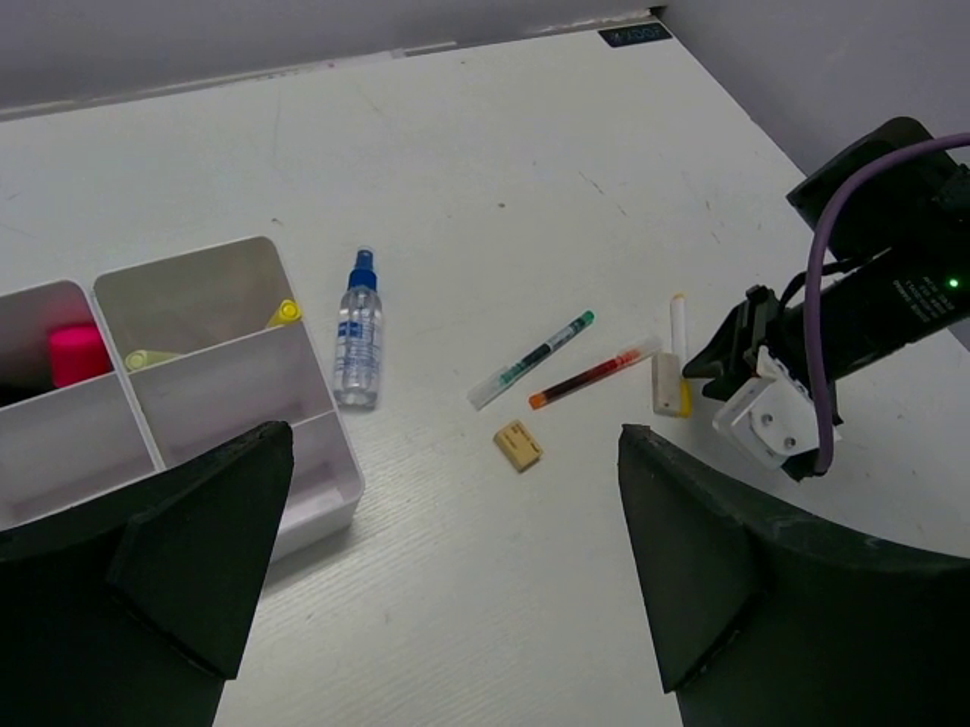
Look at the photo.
Measure how far the small spray bottle at [361, 317] and the yellow-ended marker at [288, 314] are from each other.
Approx. 0.125 meters.
Compute the depth of the small spray bottle at [361, 317] in camera coordinates.
Approx. 0.454 meters.
Tell me the width of the small spray bottle at [361, 317] in the real world.
Approx. 0.033 meters.
The yellow-ended marker at [288, 314] — depth?
Approx. 0.331 meters.
